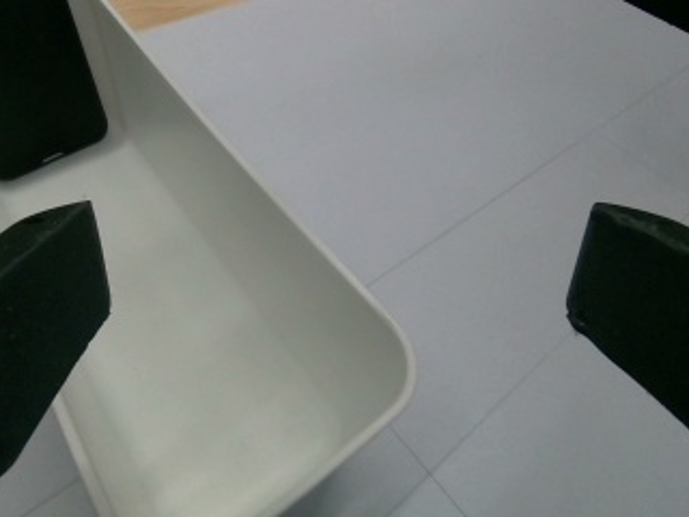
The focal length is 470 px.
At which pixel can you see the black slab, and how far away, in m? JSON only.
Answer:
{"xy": [3, 74], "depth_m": 0.233}

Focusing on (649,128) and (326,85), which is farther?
(649,128)

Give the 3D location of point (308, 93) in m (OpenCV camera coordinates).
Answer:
(-0.029, -0.131, 0.369)

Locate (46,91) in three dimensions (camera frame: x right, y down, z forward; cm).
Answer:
(-17.3, -9.7, 25.5)

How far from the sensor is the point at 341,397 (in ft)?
0.687

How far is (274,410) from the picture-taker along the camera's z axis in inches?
8.66

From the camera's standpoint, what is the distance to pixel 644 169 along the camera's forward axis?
38.2 centimetres

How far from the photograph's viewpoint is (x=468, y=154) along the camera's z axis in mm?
359

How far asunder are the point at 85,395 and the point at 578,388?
25.1 cm

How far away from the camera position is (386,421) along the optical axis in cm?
13.3

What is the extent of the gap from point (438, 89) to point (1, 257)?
38.8 cm

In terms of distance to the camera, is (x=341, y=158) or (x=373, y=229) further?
(x=341, y=158)

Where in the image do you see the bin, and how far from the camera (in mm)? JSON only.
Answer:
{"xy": [283, 248], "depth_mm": 187}

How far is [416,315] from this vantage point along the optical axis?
0.268 m

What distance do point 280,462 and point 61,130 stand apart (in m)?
0.235

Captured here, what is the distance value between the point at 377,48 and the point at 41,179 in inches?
11.74

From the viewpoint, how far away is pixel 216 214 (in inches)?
9.11

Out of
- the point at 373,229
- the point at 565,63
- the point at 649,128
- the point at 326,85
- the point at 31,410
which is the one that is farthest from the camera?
the point at 565,63

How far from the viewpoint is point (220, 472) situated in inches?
7.87
